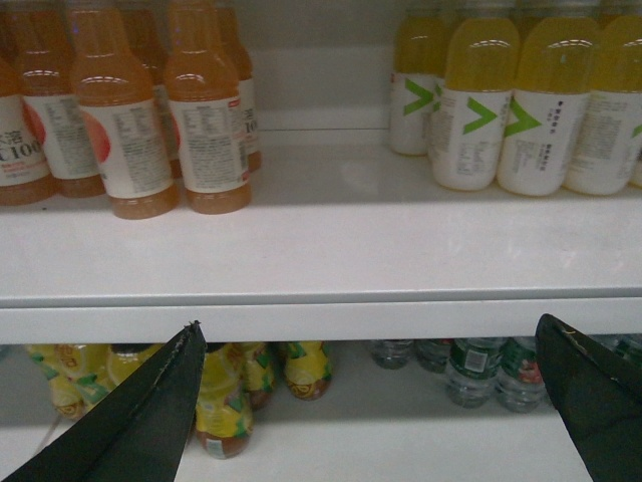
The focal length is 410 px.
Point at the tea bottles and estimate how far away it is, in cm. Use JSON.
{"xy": [151, 110], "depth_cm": 34.7}
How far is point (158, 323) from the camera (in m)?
0.282
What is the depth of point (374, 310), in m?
0.275
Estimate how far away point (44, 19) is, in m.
0.356
